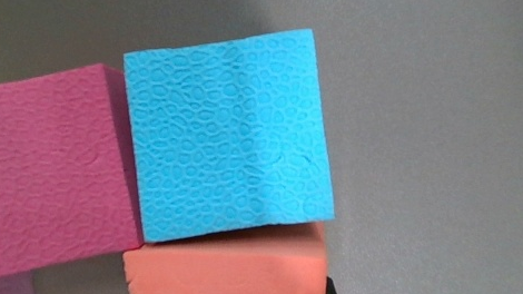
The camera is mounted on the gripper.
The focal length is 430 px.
(1) Were the wrist camera rolled upside down about its lens axis, would the light blue cube @ (228, 118) show up to the right or left of the pink block @ (32, 155)? Format: JSON
Solution: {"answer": "left"}
(2) To reach the pink block @ (32, 155) from the image centre, should the gripper move towards or away from the image's right edge? Format: JSON
Solution: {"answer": "away from"}
